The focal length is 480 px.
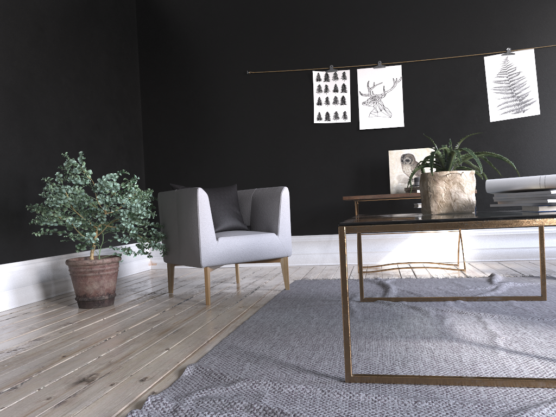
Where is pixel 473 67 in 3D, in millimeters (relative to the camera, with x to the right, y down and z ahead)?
(1975, -1523, 4872)

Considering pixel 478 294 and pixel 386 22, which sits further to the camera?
pixel 386 22

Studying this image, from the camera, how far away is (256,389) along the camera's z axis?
1654 millimetres

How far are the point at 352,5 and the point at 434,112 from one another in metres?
1.43

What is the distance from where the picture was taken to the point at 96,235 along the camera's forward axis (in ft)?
11.5

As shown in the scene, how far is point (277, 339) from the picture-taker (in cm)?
229

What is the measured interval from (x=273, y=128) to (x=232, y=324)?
3077mm

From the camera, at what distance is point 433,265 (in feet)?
15.7

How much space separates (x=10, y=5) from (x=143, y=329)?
2746mm

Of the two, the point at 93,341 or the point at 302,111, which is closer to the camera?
the point at 93,341

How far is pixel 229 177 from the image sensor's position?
5.42 metres

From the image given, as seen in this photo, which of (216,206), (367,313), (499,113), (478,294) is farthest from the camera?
(499,113)

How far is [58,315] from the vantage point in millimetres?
3157

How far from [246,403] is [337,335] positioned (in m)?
0.90

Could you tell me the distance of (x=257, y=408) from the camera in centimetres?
146

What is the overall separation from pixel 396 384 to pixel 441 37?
4267mm

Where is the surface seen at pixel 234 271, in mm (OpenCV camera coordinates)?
(-452, 556, 5043)

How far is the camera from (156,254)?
5610mm

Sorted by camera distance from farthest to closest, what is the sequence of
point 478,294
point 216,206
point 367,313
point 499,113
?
point 499,113 → point 216,206 → point 478,294 → point 367,313

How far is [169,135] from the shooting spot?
5.56 metres

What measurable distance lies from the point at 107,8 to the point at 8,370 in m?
4.13

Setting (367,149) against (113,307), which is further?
(367,149)

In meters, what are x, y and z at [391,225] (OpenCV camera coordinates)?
(0.39, 0.03, 1.64)
